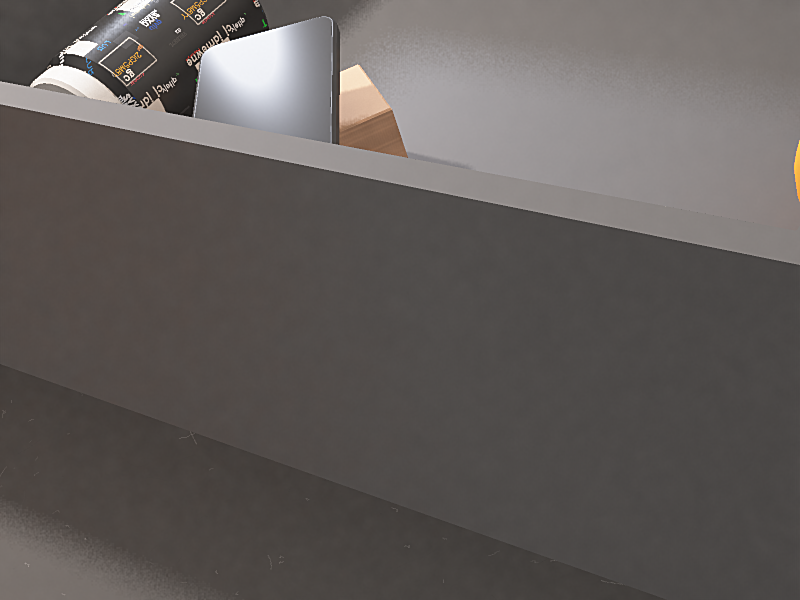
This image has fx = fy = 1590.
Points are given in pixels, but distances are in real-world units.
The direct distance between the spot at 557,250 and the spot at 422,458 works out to 15.1 centimeters.
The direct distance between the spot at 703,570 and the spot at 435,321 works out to 12.1 centimeters.
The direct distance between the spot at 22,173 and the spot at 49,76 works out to 20.4 centimeters.
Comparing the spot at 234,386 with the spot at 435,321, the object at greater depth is the spot at 234,386.
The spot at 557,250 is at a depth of 46.1 centimeters.
